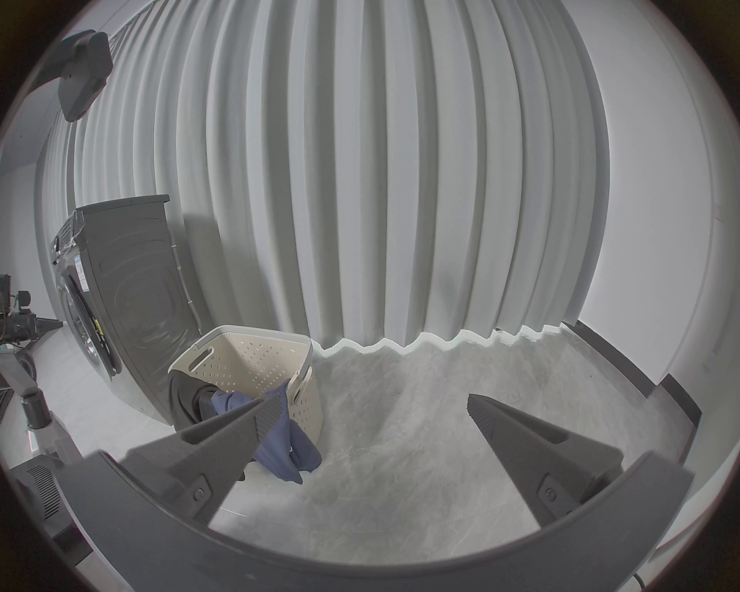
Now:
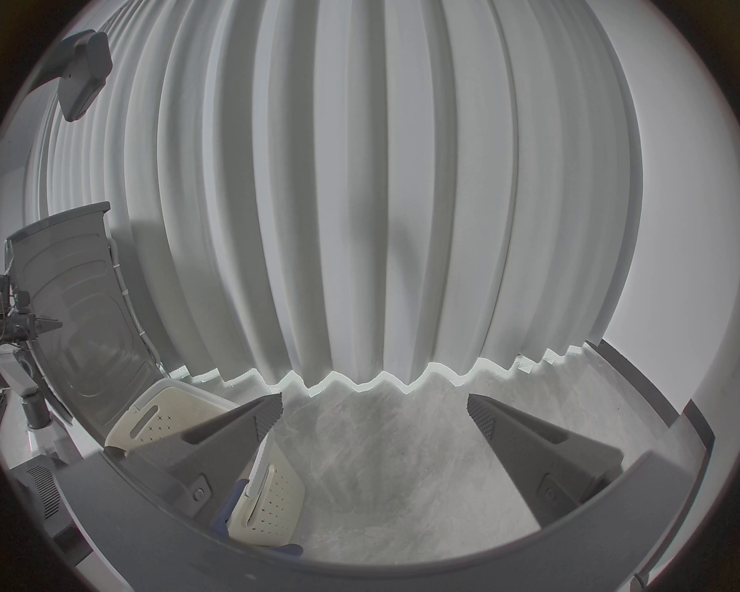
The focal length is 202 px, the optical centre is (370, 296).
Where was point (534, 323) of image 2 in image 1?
[507, 300]
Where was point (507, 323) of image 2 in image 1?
[482, 298]
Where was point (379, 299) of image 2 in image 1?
[381, 276]
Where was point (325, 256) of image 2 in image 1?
[342, 244]
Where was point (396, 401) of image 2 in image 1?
[394, 358]
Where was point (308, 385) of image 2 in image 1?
[324, 348]
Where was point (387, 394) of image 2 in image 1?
[387, 354]
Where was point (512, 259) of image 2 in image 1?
[482, 247]
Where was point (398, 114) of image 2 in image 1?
[394, 144]
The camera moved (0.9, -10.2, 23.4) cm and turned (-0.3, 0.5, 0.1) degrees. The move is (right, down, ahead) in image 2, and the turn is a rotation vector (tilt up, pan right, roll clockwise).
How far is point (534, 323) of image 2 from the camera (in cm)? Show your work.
Match in image 1: (507, 300)
Lens distortion: too large to triangulate
Depth by eye ≈ 71.4 cm
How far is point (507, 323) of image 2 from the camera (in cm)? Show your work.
Match in image 1: (482, 298)
Lens distortion: too large to triangulate
Depth by eye ≈ 70.6 cm
